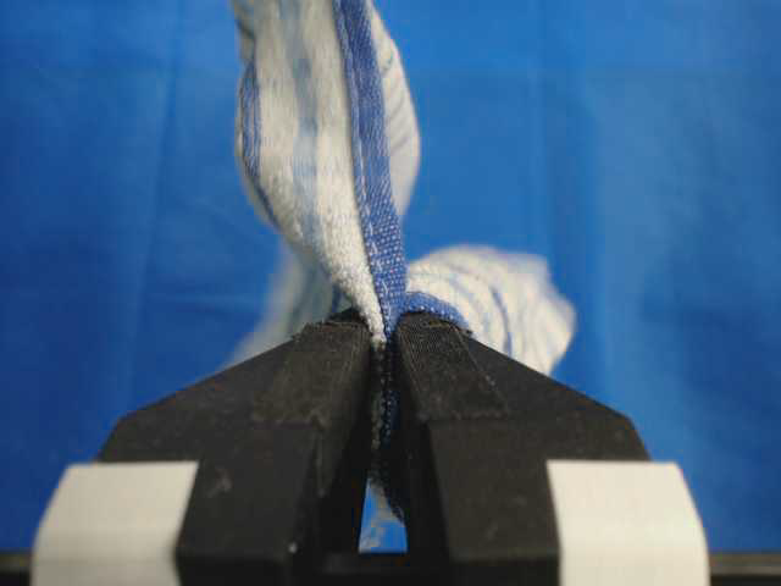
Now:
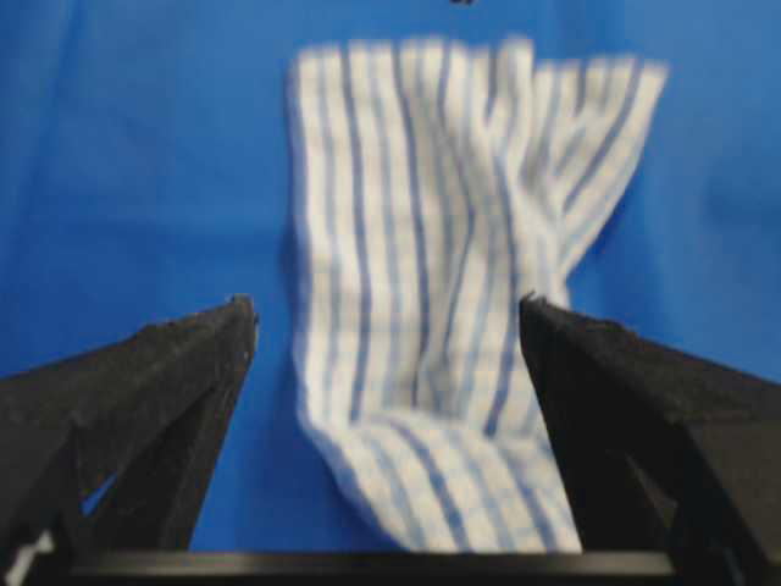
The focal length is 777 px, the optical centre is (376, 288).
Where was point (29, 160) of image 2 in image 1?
[137, 287]
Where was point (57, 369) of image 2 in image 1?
on the gripper
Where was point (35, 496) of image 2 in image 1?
on the gripper
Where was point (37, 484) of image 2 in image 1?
on the gripper
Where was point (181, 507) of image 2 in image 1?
on the gripper
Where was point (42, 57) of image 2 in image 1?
[140, 197]
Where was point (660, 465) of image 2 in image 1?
on the gripper
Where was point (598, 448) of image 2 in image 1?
on the gripper
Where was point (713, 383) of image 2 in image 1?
on the gripper
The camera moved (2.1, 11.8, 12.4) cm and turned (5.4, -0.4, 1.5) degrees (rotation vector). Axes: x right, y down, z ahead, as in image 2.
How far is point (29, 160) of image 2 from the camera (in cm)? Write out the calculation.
Match in image 1: (137, 287)
Lens distortion: small
Corrected for the turn = (137, 287) rotated by (-5.4, 0.4, -1.5) degrees = (143, 367)
Shift in y = 367 − 160 = 207 px
Pixels from centre = 367 − 288 = 79 px
Depth = (focal length × move down − pixels from centre × move ahead) / shift = (777 × 11.8 − 79 × 12.4) / 207 = (9168.6 − 979.6) / 207 = 8189 / 207 = 39.6 cm
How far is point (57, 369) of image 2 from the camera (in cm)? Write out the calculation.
Match in image 1: it moves with the camera, so can't triangulate
Depth ≈ 11.4 cm
